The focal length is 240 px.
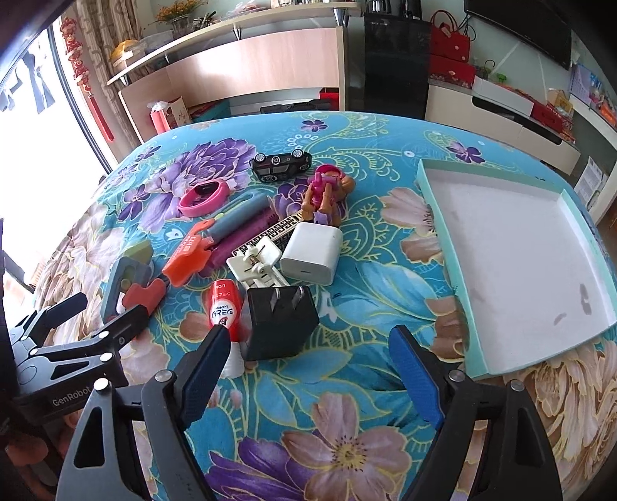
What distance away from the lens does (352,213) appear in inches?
9.19

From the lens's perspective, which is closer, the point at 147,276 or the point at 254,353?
the point at 254,353

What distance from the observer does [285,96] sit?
52.55 inches

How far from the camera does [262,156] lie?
250mm

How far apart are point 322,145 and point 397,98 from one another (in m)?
1.03

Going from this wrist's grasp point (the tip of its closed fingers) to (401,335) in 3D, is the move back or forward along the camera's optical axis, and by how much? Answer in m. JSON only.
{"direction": "back", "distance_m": 0.028}

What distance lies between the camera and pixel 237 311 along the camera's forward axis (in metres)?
0.17

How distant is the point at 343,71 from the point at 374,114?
0.59m

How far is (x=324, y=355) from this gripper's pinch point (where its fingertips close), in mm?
40

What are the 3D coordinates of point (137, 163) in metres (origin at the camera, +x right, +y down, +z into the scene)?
(-0.362, -0.217, 0.373)

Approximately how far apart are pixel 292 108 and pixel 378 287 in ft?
3.35

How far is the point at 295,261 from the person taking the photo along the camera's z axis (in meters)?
0.18

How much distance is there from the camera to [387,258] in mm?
197

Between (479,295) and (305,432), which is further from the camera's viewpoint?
(479,295)

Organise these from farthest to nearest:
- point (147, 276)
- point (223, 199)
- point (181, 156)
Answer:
point (181, 156)
point (223, 199)
point (147, 276)

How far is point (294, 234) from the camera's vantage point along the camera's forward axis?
0.19m

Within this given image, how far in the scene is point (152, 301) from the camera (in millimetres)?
180

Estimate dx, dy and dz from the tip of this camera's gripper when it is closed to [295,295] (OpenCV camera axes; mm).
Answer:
(-8, -20, 2)

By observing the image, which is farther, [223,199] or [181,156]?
[181,156]

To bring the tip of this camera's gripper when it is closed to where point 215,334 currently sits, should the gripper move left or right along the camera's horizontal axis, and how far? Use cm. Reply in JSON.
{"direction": "left", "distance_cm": 4.3}

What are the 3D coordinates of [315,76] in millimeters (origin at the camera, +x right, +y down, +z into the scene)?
(45, -1092, 1048)

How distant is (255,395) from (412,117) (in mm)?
1363

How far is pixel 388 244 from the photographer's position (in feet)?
0.68

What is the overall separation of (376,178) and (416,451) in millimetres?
274

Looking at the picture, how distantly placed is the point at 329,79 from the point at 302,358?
1.46 metres

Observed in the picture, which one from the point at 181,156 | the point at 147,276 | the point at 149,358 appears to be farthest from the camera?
the point at 181,156

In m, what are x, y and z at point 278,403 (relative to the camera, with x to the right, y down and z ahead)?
(-0.019, 0.093, 0.139)
